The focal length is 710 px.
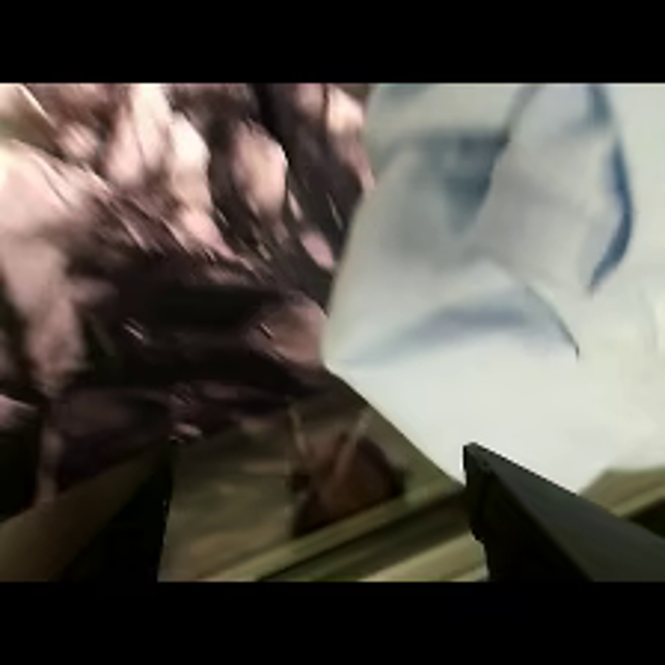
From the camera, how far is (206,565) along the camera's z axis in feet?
1.128

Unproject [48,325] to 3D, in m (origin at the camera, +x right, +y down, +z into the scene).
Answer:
(-0.099, -0.007, 0.269)

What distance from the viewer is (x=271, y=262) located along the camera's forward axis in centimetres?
28.7

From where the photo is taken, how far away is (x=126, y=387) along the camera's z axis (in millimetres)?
291

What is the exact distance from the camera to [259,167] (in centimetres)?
26.9

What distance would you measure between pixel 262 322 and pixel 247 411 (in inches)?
1.68

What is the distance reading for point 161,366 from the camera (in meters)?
0.291

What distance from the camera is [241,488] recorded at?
331mm

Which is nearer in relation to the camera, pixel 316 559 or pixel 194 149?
pixel 194 149

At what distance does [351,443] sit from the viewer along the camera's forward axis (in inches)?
13.33

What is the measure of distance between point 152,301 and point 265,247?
0.049 m

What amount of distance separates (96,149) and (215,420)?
4.84 inches

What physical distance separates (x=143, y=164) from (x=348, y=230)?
0.281 ft

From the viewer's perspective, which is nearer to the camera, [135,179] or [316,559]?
[135,179]

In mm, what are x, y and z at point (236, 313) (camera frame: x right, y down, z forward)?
(-31, -12, 291)

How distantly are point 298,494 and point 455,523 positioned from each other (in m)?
0.093

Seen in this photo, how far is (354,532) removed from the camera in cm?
36.2

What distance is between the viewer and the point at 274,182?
0.273 meters

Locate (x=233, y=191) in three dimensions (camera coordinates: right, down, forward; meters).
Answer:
(-0.030, -0.058, 0.270)

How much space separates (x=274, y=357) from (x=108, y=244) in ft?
0.278
